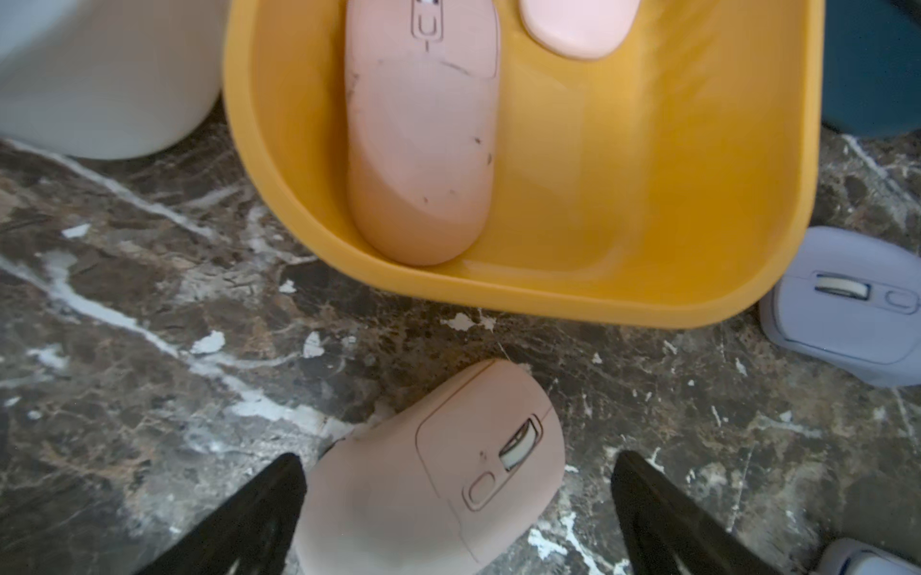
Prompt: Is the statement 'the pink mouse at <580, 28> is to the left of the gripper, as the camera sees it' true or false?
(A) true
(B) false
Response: (B)

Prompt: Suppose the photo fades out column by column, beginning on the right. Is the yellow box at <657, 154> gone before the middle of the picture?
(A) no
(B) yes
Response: (B)

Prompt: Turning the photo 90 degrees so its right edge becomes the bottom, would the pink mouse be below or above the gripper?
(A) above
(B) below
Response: (B)

